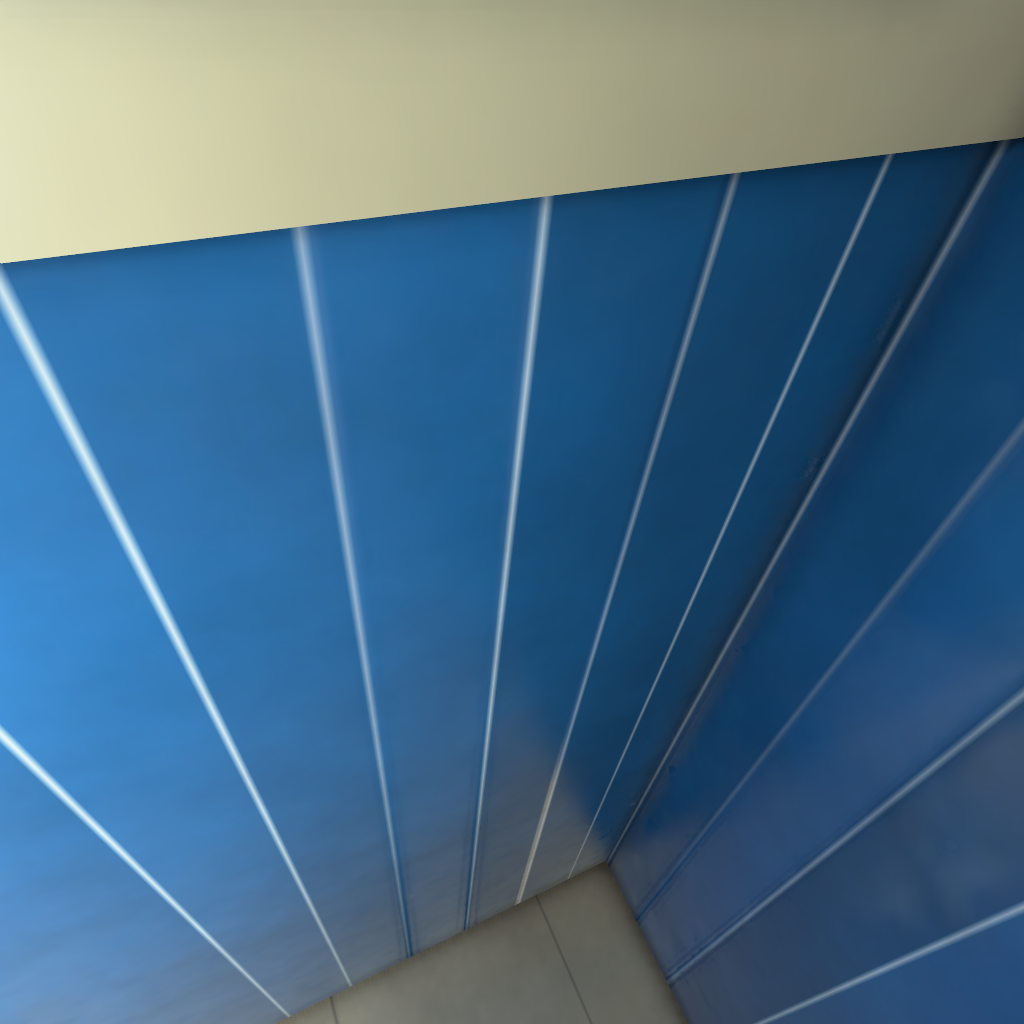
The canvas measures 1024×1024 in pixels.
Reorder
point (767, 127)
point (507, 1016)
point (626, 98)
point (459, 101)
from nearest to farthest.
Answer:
point (459, 101), point (626, 98), point (767, 127), point (507, 1016)

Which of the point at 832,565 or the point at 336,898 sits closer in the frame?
the point at 832,565

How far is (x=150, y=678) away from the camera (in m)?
0.360

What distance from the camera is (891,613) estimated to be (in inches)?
19.01

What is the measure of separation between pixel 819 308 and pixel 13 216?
0.358 m

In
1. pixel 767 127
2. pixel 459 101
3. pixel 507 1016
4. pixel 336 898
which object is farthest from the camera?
pixel 507 1016

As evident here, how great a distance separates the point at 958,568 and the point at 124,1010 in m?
0.837

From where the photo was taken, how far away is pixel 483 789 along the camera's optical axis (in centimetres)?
68.2

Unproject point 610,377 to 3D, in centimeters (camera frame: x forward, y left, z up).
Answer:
(34.8, -4.9, 6.7)

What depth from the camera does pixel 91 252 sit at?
21.2 centimetres

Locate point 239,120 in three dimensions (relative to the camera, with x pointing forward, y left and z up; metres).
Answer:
(0.192, 0.075, 0.107)

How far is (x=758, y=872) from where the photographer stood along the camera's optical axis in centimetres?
73.2

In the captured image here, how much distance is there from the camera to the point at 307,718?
45.2 cm

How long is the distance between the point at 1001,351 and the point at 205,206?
38.5 cm

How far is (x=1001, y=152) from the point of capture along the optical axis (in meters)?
0.345

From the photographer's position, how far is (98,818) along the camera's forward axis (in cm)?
43.0

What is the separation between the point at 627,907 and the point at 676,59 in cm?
119.1

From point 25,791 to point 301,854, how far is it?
0.277m

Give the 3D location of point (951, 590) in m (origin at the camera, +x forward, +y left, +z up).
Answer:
(0.435, -0.273, -0.049)

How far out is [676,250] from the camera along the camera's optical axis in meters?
0.309

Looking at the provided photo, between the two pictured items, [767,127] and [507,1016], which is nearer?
[767,127]

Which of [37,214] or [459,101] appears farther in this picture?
[459,101]

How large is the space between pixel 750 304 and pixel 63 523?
0.325 metres
